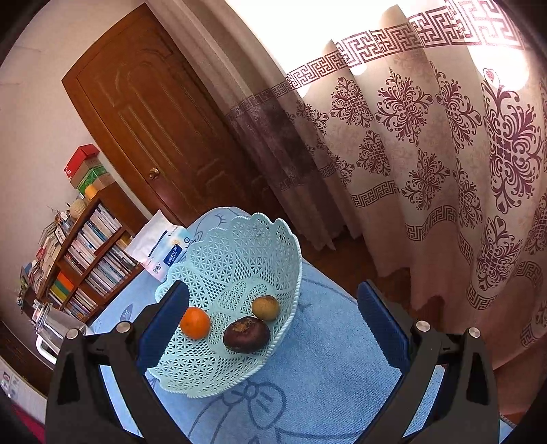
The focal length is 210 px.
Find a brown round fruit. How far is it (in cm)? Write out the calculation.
Location: (265, 307)
Edges: (251, 308), (279, 308)
Size in pixels = 279 - 251 = 28 px
Physical size: about 2.6 cm
Distance from the camera = focal length * physical size / size in pixels = 210 * 2.6 / 28 = 19.5 cm
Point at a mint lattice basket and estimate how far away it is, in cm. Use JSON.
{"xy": [242, 262], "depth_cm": 27.6}
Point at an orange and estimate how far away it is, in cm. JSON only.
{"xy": [194, 324], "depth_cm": 21.1}
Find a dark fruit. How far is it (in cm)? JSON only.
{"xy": [245, 335], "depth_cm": 16.7}
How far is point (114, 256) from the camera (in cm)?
114.4
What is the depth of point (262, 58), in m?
0.613
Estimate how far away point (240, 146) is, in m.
1.247
